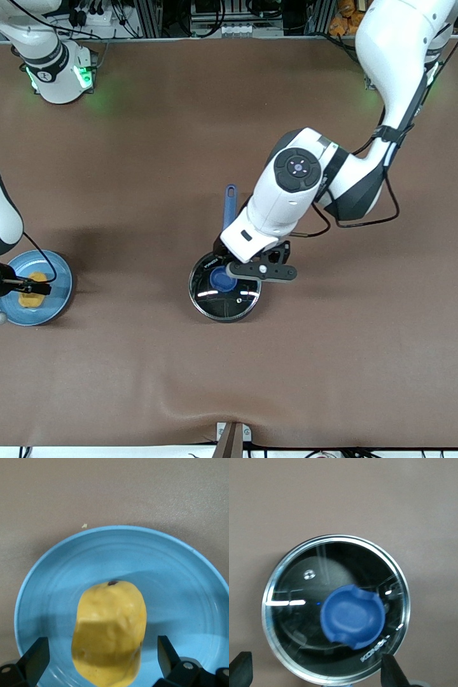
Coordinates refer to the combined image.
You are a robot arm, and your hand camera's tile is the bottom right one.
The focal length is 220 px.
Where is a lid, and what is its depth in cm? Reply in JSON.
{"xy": [295, 609], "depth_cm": 30.3}
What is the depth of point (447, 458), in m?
0.375
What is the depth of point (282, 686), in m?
0.320
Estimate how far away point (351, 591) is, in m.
0.201
